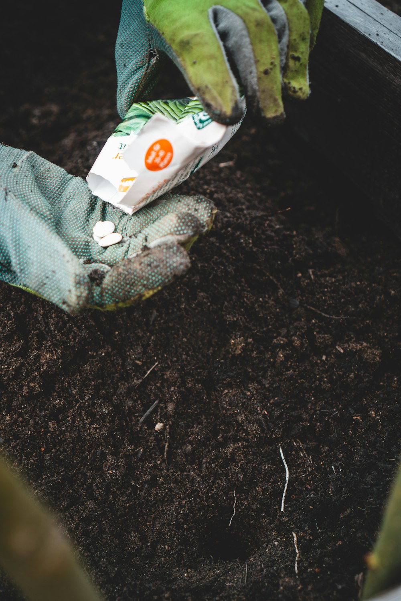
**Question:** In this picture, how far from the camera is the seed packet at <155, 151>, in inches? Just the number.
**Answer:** 14.4

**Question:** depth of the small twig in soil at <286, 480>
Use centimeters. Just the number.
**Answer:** 42.1

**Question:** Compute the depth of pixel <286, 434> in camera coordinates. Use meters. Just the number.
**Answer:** 0.442

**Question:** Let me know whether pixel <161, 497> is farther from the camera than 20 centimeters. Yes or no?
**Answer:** yes

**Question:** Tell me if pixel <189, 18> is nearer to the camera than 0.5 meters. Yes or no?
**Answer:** yes

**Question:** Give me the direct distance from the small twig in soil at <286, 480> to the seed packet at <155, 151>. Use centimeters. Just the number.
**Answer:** 28.7

